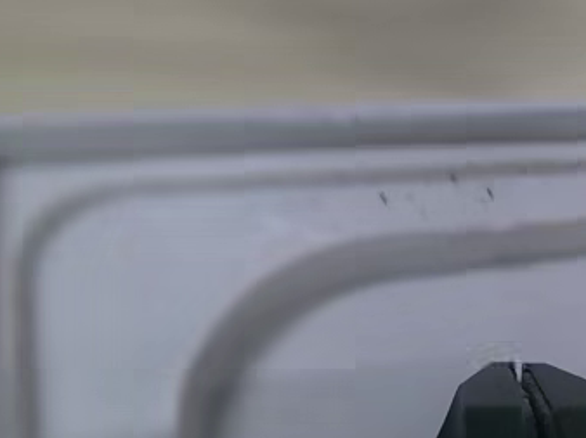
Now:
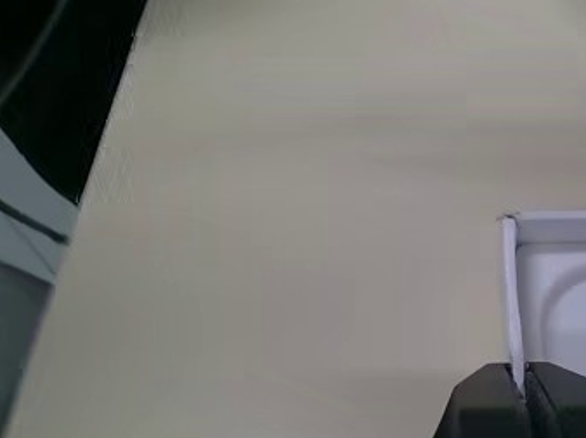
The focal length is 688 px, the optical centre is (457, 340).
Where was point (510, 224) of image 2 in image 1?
moved
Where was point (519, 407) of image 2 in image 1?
on the gripper
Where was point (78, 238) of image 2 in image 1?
out of view
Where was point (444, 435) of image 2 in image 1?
on the gripper
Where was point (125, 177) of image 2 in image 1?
out of view
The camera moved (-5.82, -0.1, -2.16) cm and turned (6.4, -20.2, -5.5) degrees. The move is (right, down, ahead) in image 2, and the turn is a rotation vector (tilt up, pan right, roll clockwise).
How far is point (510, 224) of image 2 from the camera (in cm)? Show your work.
In image 1: it moved, so can't triangulate
Depth: about 11.8 cm
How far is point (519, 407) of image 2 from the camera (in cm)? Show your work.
In image 1: it moves with the camera, so can't triangulate
Depth: about 8.0 cm
